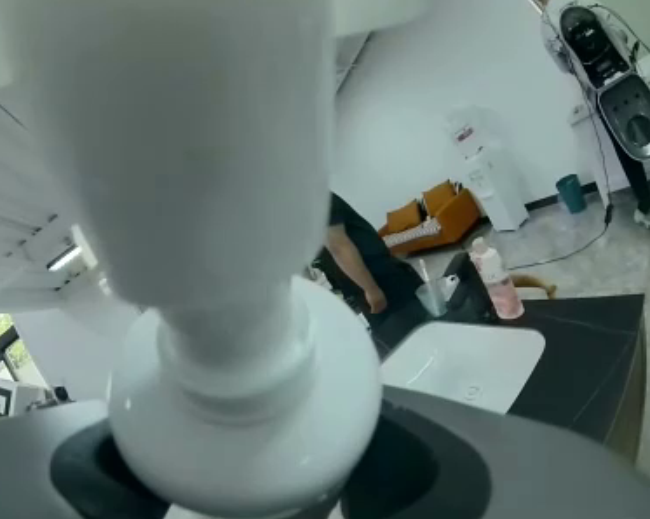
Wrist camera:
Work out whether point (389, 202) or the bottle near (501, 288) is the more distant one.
Point (389, 202).
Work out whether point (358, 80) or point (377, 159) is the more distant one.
Point (377, 159).
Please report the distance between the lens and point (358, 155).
13.8 feet.
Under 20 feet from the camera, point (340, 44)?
Yep.
